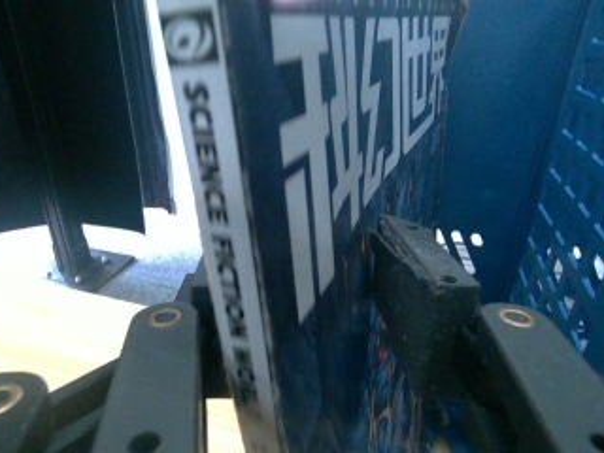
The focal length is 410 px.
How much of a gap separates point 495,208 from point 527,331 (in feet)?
0.569

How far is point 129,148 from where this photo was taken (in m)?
1.331

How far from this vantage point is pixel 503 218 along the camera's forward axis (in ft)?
0.742

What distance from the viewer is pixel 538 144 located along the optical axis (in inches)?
8.02

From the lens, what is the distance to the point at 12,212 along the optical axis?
4.309ft

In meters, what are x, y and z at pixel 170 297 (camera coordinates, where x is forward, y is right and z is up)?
(1.376, -0.448, -0.241)

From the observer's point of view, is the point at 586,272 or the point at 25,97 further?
the point at 25,97

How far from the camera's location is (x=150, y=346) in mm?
61

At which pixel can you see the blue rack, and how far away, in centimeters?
(561, 187), 17.9 centimeters

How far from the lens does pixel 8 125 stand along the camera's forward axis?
48.19 inches

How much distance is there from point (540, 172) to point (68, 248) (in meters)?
1.539

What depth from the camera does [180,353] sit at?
0.196 ft

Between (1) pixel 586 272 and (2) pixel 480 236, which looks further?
(2) pixel 480 236

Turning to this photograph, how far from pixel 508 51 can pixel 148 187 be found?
177.5 centimetres

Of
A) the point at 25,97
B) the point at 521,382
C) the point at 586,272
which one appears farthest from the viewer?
the point at 25,97

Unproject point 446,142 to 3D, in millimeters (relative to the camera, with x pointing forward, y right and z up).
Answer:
(221, 76, 44)

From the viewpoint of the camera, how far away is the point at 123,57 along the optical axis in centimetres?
124.5

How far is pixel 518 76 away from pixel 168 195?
182.5cm

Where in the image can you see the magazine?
[333, 187]
